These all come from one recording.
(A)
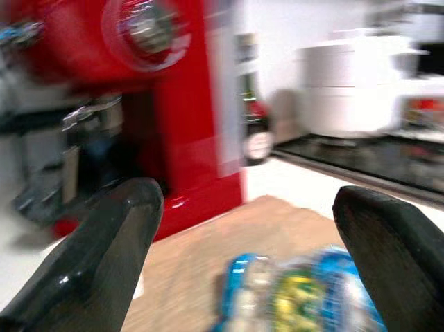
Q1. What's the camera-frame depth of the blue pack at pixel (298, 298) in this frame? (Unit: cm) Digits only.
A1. 20

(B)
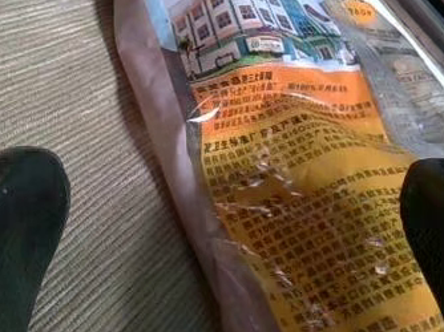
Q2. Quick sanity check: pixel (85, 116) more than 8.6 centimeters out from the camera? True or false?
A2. true

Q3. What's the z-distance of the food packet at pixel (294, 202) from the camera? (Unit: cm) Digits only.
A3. 12

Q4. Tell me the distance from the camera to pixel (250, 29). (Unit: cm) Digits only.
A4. 14

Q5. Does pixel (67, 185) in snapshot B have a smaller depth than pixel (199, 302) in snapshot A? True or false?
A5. true

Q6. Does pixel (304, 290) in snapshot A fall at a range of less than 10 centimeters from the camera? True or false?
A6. false

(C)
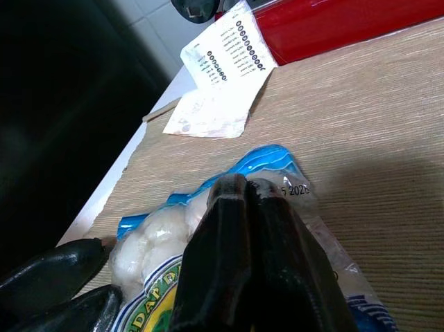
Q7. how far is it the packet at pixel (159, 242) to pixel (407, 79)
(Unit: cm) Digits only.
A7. 14

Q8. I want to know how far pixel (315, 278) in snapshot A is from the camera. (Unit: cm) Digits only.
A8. 21

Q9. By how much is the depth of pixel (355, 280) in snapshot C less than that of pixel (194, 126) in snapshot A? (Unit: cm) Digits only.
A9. 25

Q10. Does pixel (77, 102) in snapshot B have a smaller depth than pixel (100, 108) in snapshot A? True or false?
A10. true

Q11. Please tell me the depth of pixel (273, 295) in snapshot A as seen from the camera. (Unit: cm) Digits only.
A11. 21

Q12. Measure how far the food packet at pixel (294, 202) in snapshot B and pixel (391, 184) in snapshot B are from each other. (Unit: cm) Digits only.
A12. 2

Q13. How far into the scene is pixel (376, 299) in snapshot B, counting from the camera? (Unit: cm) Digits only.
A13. 11

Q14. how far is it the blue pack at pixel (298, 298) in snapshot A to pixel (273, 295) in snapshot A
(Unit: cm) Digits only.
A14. 2

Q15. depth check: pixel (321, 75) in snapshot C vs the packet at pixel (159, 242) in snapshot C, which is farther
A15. pixel (321, 75) in snapshot C

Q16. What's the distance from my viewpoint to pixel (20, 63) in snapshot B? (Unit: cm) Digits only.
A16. 12

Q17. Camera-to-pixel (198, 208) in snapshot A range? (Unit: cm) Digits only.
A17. 37

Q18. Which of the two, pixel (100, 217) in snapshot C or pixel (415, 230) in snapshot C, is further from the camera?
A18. pixel (100, 217) in snapshot C

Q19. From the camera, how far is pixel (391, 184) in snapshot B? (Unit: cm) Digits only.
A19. 12

